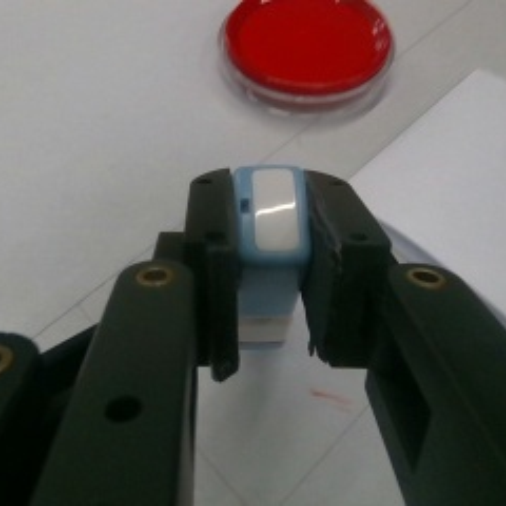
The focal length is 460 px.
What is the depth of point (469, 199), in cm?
17.1
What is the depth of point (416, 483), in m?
0.068
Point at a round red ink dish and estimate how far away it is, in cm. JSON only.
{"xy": [306, 47], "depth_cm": 20.3}
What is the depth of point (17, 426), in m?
0.056
